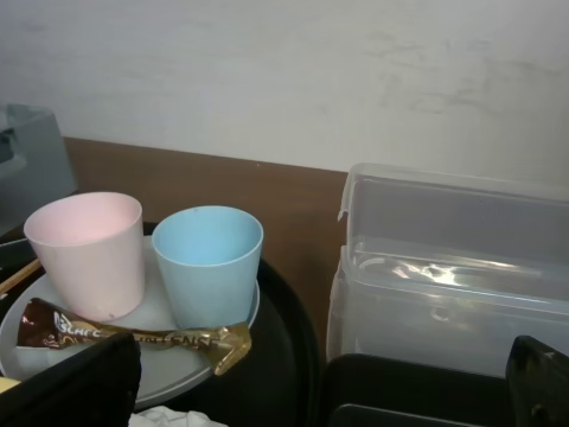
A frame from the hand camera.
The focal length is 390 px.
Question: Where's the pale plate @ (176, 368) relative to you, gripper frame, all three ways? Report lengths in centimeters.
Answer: 10.6 to the left, then 14.6 down, then 13.2 forward

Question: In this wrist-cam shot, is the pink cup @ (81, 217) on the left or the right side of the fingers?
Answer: left

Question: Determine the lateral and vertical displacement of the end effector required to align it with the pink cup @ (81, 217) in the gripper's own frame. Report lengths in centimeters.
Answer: 19.2 to the left, then 5.9 down

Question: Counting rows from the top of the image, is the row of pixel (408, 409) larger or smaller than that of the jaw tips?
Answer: larger

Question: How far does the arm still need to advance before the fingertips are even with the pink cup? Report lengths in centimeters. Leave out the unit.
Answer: 20.1

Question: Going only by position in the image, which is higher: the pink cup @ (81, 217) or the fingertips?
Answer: the pink cup @ (81, 217)

